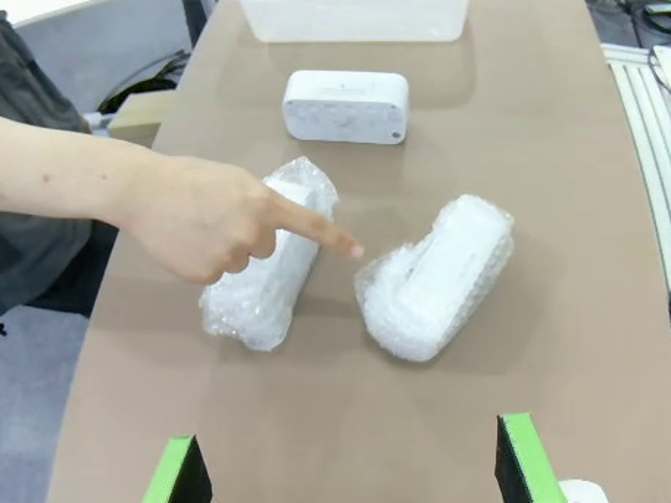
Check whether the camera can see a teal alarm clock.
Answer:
no
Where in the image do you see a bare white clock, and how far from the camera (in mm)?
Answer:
(x=343, y=105), 547 millimetres
